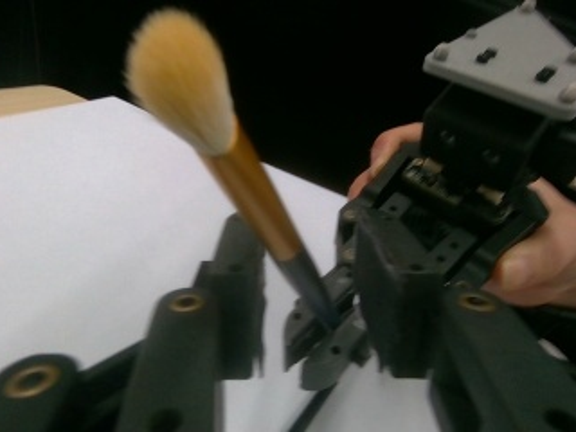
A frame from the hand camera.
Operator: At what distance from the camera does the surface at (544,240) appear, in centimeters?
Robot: 16.9 cm
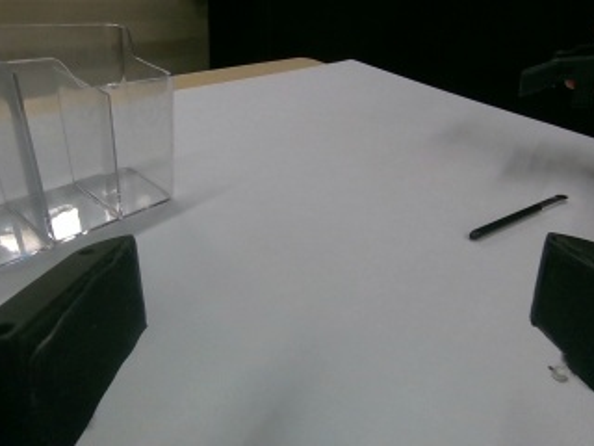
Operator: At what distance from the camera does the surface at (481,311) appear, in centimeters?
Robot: 24.4 cm
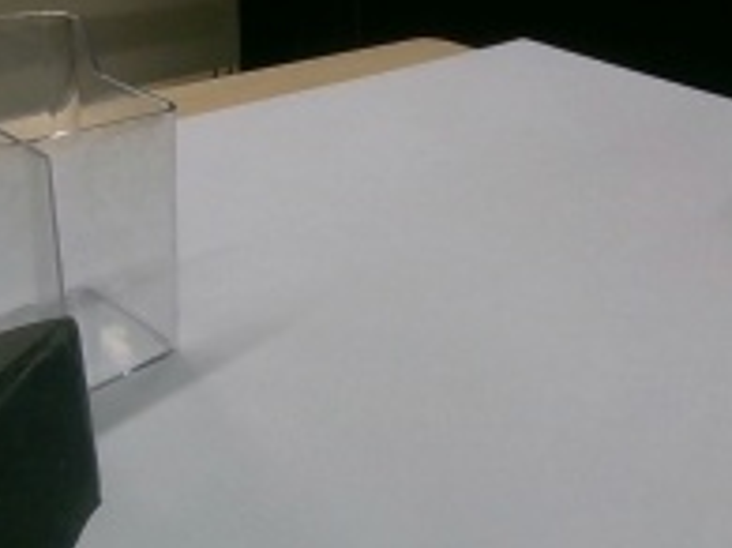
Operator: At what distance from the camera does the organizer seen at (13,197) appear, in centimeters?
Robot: 20.9 cm
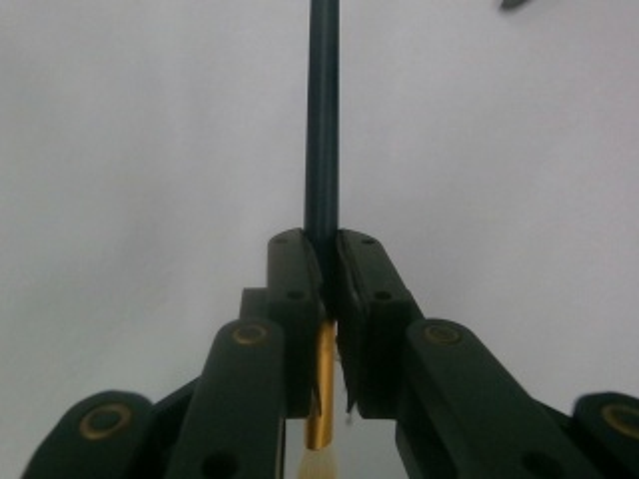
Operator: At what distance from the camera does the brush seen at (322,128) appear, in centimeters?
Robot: 9.2 cm
